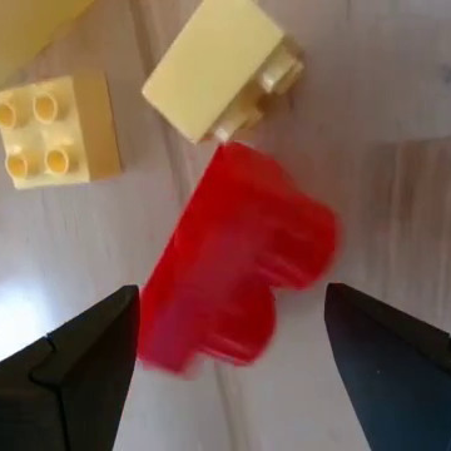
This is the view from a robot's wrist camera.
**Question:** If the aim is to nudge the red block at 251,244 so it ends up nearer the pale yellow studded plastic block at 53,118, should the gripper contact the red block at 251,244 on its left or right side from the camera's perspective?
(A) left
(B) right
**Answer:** (B) right

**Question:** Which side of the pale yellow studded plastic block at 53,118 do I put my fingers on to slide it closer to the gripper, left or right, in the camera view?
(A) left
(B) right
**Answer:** (A) left

